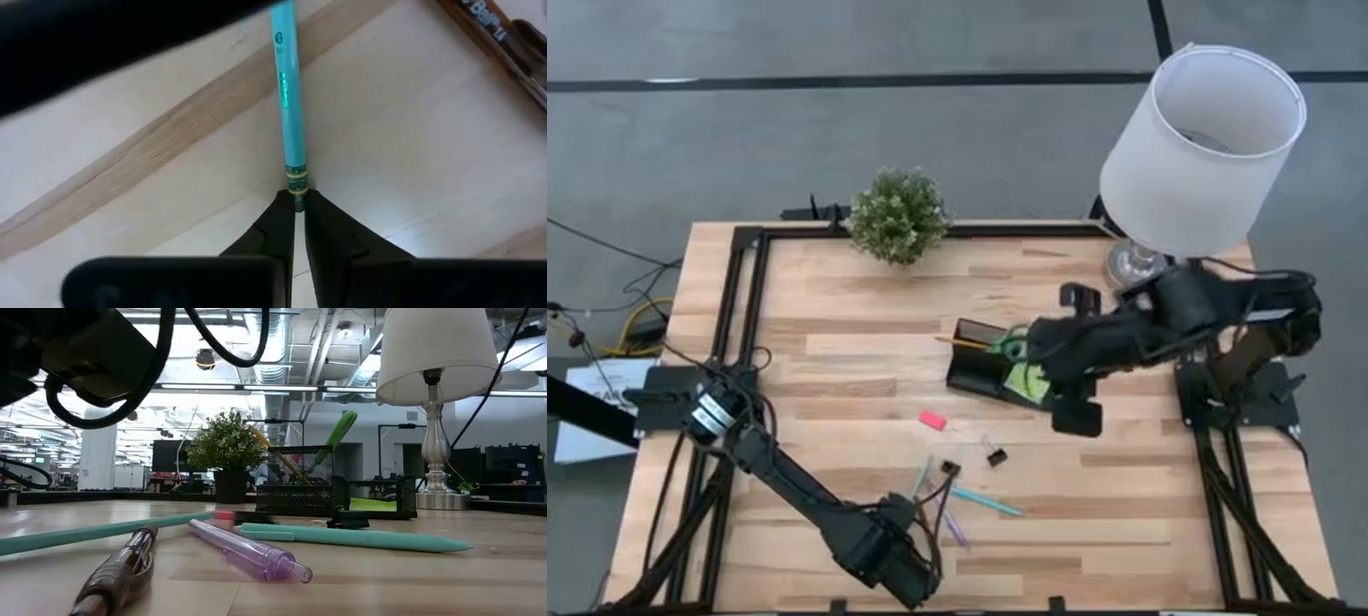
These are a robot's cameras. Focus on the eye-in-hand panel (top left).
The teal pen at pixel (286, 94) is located 48 mm from the end effector's fingertips.
